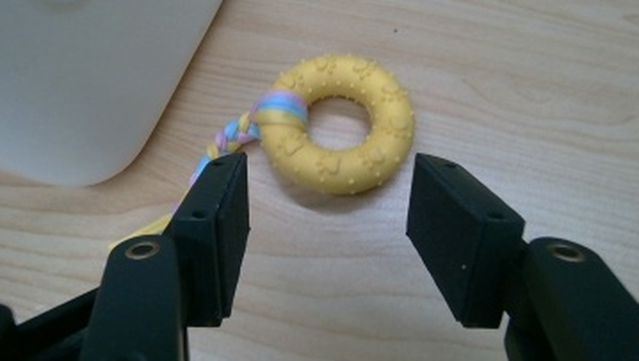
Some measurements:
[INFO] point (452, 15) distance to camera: 21.1 centimetres
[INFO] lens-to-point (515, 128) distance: 18.4 centimetres
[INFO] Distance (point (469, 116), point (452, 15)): 6.4 centimetres
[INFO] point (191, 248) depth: 7.4 centimetres
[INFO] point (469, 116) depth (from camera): 18.8 centimetres
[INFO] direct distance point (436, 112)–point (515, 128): 3.6 centimetres
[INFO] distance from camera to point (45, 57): 11.2 centimetres
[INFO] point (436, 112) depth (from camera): 18.9 centimetres
